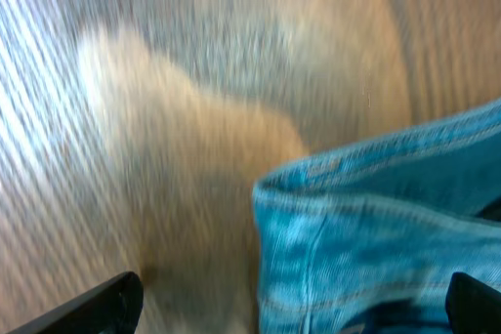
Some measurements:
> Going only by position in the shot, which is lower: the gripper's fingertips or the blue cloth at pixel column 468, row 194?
In the shot, the gripper's fingertips appear lower than the blue cloth at pixel column 468, row 194.
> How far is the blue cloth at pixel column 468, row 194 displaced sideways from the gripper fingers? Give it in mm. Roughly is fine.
It comes to 64 mm to the right.
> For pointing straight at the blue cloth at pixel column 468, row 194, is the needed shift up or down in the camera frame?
Needs to go up.
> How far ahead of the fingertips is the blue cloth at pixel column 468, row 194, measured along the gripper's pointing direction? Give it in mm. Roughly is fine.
31 mm in the pointing direction.
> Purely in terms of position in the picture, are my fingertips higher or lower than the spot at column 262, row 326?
In the picture, the fingertips appear higher than the spot at column 262, row 326.
